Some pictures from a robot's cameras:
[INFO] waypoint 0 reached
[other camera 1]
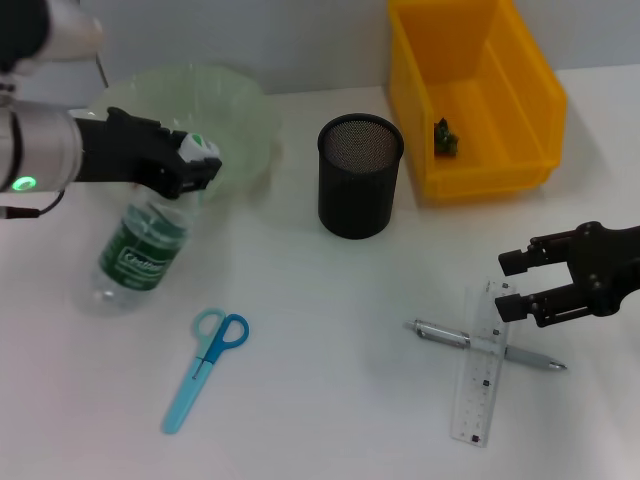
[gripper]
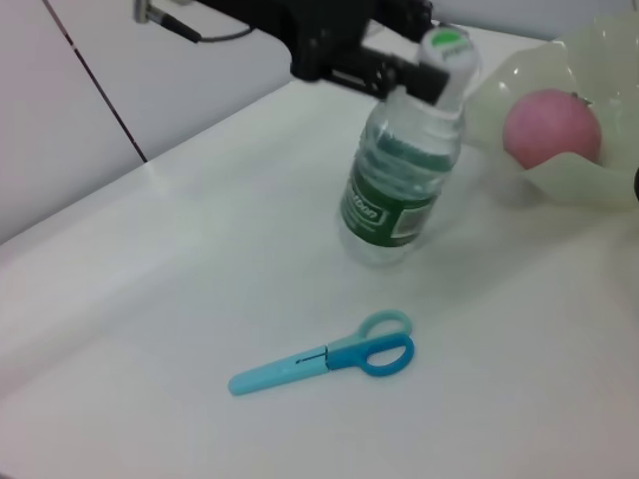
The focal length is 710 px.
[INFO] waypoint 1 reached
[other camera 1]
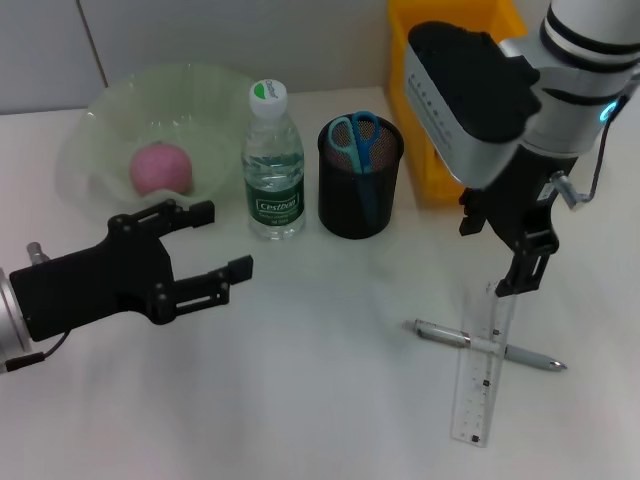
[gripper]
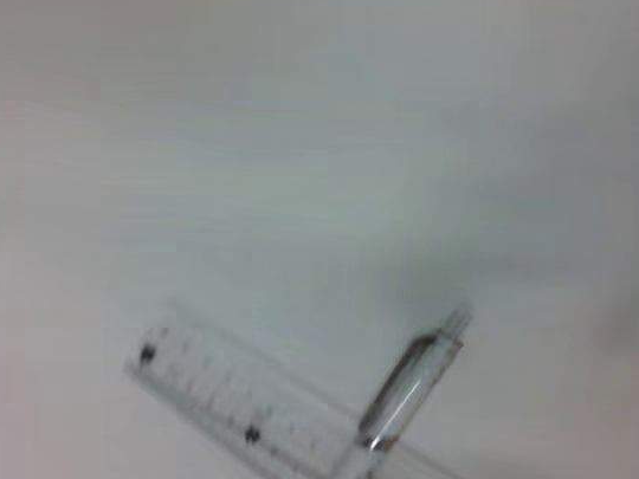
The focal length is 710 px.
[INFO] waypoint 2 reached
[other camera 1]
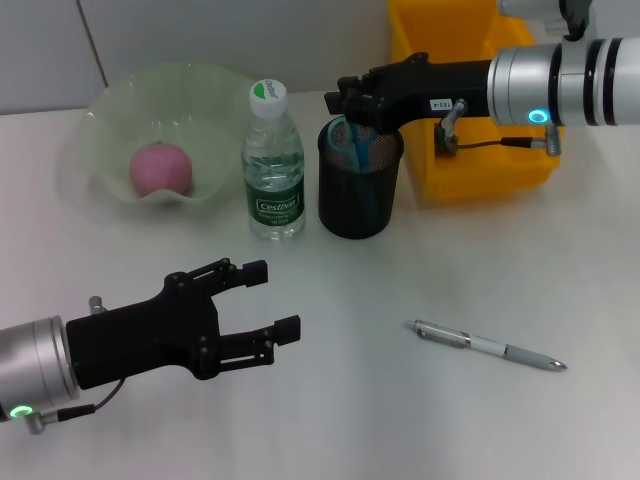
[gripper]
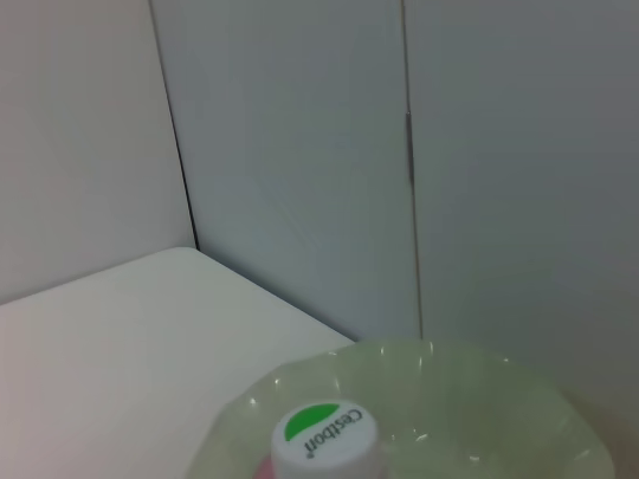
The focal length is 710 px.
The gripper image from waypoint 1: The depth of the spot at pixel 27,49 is 28 cm.
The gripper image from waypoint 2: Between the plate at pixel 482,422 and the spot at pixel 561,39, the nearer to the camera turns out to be the spot at pixel 561,39.
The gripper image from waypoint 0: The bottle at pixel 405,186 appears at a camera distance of 41 cm.
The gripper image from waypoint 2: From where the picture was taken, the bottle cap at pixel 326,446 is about 20 cm away.
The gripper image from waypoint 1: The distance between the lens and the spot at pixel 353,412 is 27 cm.
